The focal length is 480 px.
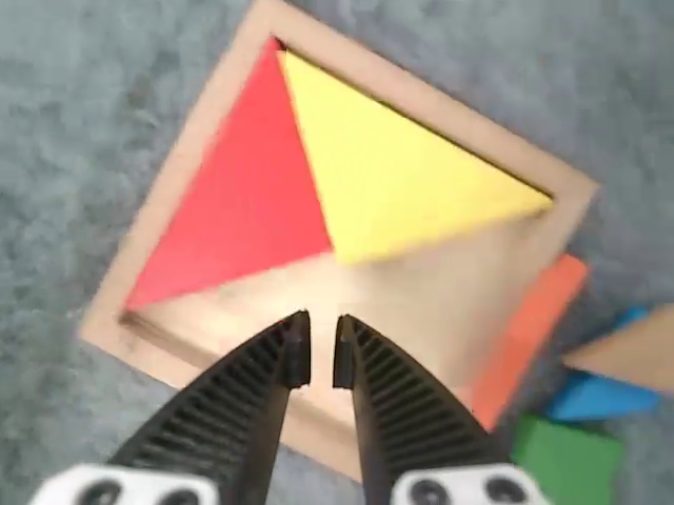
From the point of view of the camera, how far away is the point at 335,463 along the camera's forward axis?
0.15 metres

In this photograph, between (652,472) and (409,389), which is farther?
(652,472)

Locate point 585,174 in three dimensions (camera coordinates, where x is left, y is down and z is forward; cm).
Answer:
(-8.3, -2.4, 15.7)

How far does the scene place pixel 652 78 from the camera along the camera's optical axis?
6.08 inches

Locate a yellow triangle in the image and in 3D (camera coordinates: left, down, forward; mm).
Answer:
(390, 179), at (-18, -21, 149)

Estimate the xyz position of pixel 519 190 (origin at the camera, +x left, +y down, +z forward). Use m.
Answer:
(-0.058, -0.017, 0.147)

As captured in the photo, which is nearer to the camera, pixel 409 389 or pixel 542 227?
pixel 409 389

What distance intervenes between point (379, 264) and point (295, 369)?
0.06m

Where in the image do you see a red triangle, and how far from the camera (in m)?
(248,210), 0.152 m

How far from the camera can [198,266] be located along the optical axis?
155mm

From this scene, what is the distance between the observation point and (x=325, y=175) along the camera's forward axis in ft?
0.49

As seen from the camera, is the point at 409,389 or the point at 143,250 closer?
the point at 409,389

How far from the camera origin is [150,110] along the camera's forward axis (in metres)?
0.16

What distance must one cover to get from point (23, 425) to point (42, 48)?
0.13 m

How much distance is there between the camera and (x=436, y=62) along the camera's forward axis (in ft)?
0.51

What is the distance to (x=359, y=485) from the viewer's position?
166 mm

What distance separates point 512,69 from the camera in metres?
0.15

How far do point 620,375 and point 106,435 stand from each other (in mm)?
170

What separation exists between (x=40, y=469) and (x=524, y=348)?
170mm
